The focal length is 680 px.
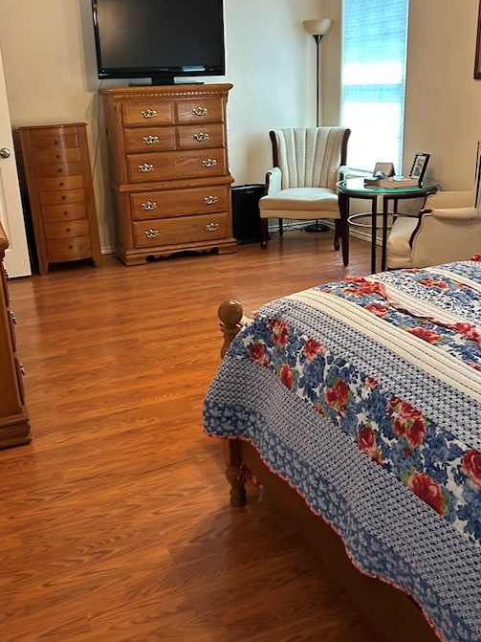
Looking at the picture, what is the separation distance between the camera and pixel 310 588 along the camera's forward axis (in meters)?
1.99

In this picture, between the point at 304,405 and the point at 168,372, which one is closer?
the point at 304,405

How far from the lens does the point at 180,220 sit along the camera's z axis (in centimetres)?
543

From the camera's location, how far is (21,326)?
13.3ft

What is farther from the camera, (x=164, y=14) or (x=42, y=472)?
(x=164, y=14)

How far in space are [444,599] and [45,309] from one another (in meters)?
3.53

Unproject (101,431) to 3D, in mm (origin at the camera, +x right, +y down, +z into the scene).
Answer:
(-585, 467, 2851)

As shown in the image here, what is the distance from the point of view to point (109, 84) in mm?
5365

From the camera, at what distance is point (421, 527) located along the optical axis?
136cm

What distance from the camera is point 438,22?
4723 mm

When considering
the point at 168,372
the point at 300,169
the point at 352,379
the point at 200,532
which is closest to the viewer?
the point at 352,379

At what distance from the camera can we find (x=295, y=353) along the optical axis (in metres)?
1.84

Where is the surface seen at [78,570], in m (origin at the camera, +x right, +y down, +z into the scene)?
(-0.49, 0.76, 2.07)

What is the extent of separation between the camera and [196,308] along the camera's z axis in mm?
4267

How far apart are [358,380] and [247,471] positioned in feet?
2.70

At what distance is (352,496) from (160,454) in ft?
4.10

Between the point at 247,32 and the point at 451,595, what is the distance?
17.9 ft

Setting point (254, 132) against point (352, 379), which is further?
point (254, 132)

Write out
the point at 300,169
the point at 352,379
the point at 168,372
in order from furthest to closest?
1. the point at 300,169
2. the point at 168,372
3. the point at 352,379

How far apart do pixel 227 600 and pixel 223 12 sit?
4878 millimetres

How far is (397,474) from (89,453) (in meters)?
1.58

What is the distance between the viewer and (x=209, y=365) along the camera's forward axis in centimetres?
342

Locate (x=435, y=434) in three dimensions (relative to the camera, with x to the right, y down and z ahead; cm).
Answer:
(39, 23, 137)
